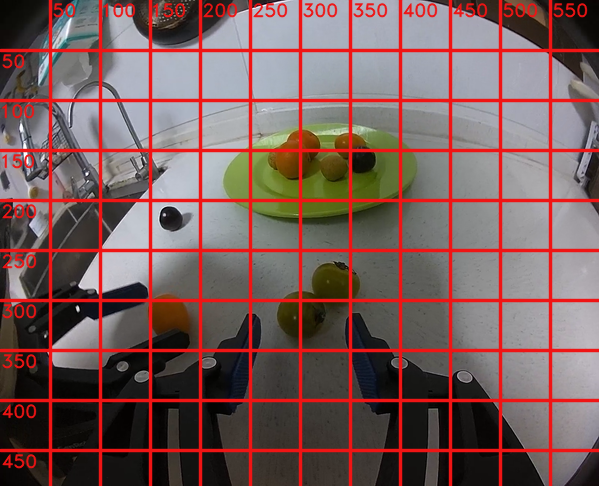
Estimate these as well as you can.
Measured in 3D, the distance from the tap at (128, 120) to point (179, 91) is 12 centimeters.
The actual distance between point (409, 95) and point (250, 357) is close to 40 centimeters.
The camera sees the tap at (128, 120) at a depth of 28 centimeters.
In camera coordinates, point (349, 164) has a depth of 23 centimeters.
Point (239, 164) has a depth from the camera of 27 centimeters.
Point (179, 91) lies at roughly 32 centimeters from the camera.
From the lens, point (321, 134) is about 30 centimeters away.
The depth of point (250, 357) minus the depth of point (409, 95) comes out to -18 centimeters.
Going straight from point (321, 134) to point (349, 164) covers 11 centimeters.
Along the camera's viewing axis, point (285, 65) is 27 centimeters out.
